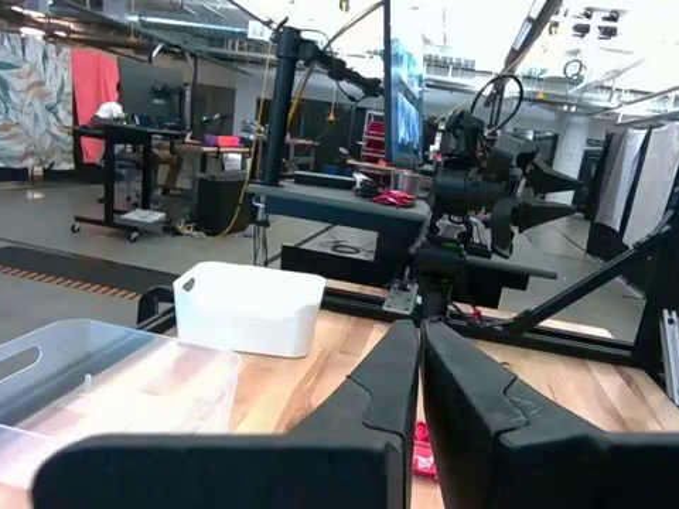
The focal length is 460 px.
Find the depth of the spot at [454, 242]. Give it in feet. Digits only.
2.4
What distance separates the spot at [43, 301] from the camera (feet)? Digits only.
9.2
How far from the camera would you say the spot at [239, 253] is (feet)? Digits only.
14.0
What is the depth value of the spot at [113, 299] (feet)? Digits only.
9.7
